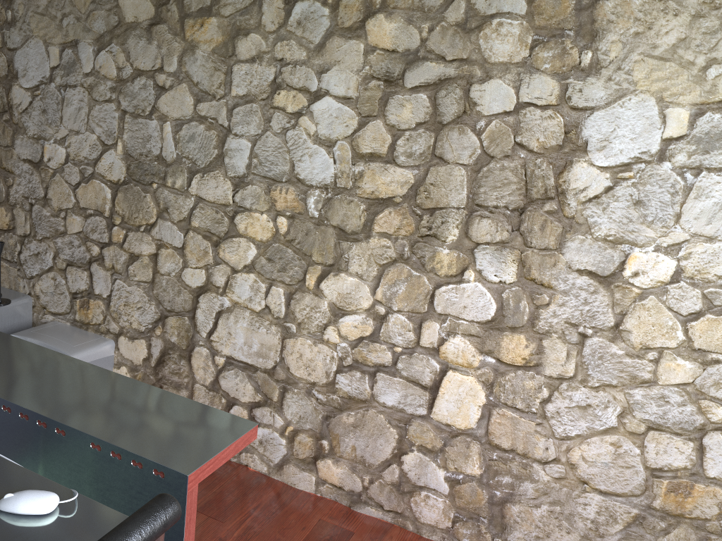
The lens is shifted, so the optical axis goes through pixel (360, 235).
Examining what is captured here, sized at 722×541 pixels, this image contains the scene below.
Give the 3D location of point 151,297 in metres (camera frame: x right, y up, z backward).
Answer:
(-0.91, -0.27, -2.72)

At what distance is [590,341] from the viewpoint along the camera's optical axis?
199 cm

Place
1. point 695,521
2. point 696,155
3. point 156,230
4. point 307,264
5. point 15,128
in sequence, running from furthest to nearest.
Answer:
point 15,128 → point 156,230 → point 307,264 → point 695,521 → point 696,155

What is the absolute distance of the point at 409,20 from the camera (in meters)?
2.08

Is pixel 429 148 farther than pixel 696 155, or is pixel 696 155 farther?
pixel 429 148

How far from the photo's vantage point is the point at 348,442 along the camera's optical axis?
7.89ft

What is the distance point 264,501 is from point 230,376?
0.51 m

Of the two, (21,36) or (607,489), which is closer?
(607,489)

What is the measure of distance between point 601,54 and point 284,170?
1163mm

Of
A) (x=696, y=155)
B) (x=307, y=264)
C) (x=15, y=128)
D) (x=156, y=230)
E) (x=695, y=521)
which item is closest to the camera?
(x=696, y=155)

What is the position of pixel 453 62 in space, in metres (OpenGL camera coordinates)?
(0.30, 0.57, -2.04)

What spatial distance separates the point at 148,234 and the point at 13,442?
1238mm

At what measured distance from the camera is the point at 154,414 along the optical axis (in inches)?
61.0

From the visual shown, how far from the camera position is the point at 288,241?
240 centimetres

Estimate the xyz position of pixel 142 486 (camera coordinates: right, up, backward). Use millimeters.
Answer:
(-483, -556, -1383)

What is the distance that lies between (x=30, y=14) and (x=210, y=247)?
1358 millimetres

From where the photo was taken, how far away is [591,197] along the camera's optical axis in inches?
76.0

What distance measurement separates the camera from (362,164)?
2226 mm

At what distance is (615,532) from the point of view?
6.70ft

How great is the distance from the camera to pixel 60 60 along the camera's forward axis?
2.75 metres

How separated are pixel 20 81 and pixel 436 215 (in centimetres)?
206

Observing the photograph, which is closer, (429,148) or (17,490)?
(17,490)

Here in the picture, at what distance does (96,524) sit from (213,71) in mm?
1738
